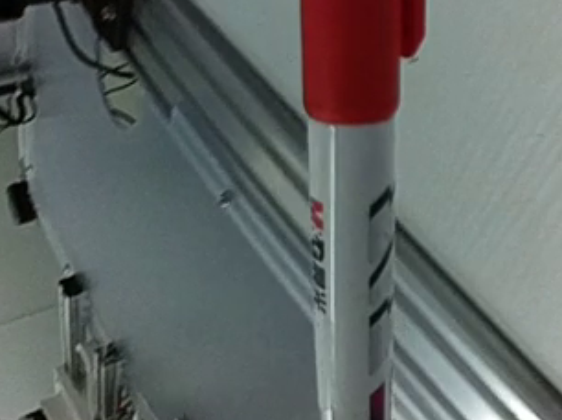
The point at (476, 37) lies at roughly 0.250 m from the camera.
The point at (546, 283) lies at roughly 0.256 m from the camera.
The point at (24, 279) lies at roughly 1.850 m from the camera.
